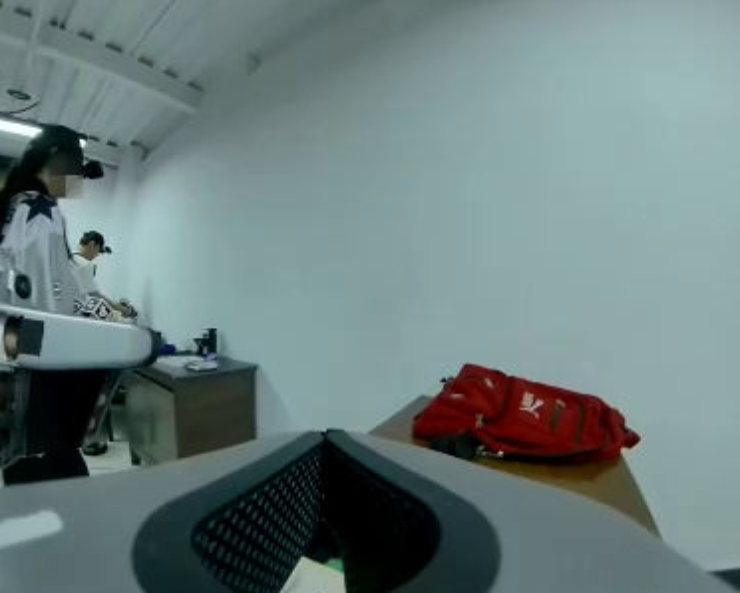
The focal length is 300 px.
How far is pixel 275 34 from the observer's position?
5.194ft

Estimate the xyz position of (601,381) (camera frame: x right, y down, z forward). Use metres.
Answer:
(0.708, 0.254, 0.799)

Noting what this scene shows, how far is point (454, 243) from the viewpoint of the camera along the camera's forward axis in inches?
41.44

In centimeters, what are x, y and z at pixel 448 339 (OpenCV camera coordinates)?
(27.7, 15.0, 105.0)

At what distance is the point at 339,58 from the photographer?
1.348 m

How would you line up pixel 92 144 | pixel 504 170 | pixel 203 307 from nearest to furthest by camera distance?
pixel 504 170 → pixel 203 307 → pixel 92 144

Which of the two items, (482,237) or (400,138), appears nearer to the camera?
(482,237)

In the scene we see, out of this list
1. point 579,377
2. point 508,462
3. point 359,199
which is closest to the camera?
point 508,462

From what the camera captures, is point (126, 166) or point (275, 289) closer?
point (275, 289)

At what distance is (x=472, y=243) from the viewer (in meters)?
1.022

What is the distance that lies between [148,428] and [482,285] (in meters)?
1.785

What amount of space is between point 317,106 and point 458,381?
1450 mm

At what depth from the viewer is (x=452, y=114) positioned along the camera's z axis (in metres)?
1.061

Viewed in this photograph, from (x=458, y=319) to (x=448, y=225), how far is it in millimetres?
334

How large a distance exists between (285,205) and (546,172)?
1172 mm

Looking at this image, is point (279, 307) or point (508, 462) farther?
point (279, 307)

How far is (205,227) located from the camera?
6.126 ft

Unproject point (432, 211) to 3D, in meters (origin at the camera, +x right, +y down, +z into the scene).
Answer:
(0.236, -0.312, 1.095)

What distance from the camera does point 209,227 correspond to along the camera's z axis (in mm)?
1836

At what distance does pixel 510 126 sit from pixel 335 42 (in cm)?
113.2

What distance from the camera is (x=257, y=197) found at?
1.590m

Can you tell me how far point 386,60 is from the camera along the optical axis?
3.962ft

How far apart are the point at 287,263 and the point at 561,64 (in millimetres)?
1444
